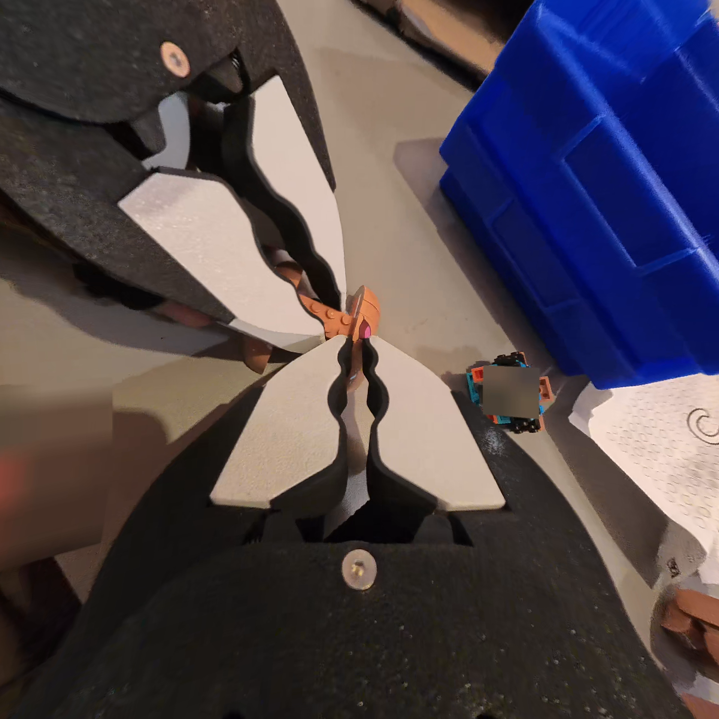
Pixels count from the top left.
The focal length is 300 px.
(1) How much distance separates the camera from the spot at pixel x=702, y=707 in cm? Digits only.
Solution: 16
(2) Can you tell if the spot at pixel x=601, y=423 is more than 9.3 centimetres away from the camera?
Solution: yes
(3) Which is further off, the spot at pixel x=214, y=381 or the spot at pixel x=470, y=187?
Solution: spot at pixel x=470, y=187
